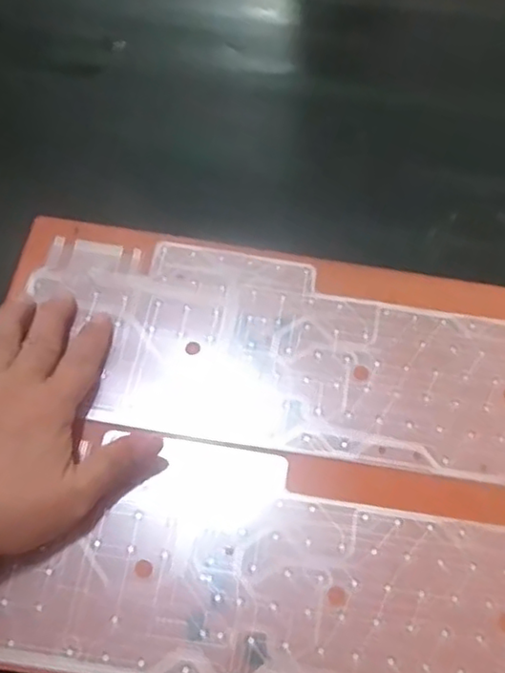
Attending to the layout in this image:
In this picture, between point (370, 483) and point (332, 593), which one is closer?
point (332, 593)

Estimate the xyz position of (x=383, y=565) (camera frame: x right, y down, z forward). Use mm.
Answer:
(73, 128, 341)

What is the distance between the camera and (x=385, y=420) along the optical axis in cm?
38.1

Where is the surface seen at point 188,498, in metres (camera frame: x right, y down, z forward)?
(-0.036, 0.093, 0.360)

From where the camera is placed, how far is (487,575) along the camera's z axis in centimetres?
33.8

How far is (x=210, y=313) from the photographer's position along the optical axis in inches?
16.48

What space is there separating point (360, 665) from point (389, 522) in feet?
0.259

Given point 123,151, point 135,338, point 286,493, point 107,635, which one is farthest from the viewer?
point 123,151

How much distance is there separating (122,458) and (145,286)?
12.5 centimetres

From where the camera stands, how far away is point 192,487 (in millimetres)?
364

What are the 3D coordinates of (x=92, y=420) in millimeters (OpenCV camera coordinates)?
(-95, 51, 386)

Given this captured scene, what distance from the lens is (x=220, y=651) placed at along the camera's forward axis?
321mm

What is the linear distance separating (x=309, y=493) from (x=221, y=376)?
0.296 feet

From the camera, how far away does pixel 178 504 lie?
0.358 metres

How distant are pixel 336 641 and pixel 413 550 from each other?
66 mm

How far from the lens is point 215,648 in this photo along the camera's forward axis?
32.2 cm

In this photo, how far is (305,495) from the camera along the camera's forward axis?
36.4cm

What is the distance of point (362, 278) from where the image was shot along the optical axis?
43.1 cm

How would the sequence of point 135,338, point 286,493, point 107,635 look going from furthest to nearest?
point 135,338 > point 286,493 > point 107,635

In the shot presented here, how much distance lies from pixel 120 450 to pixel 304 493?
10.7 centimetres

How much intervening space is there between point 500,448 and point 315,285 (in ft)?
0.511

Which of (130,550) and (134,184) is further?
(134,184)

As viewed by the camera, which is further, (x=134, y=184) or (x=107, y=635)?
(x=134, y=184)
